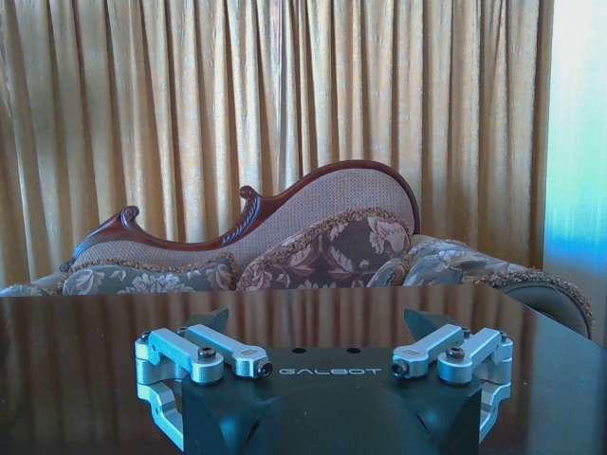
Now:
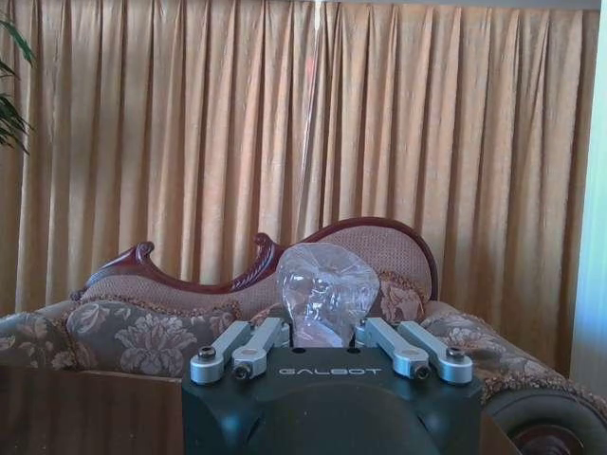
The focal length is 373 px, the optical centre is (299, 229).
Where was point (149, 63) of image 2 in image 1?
[105, 22]
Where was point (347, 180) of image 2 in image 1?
[323, 130]
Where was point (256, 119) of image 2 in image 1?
[226, 75]
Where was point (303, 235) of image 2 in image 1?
[285, 186]
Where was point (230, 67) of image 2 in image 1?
[193, 22]
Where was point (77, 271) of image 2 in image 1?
[59, 248]
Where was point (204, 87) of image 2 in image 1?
[167, 45]
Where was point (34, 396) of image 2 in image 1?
[74, 310]
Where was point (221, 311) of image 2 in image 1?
[216, 263]
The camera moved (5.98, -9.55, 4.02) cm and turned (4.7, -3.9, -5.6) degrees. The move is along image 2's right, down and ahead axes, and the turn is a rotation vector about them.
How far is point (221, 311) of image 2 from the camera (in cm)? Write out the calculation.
Match in image 1: (216, 263)
Lens distortion: small
Without the rotation = (216, 263) rotated by (-4.7, 3.9, 5.6) degrees = (237, 286)
Parallax in y = 286 - 311 = -25 px
Pixels from centre = 286 - 229 = 57 px
Depth = (focal length * move down - pixels from centre * move ahead) / parallax = (373 * (-9.55) - 57 * 4.02) / (-25) = (-3562.15 - 229.14) / (-25) = -3791.29 / (-25) = 151.7 cm
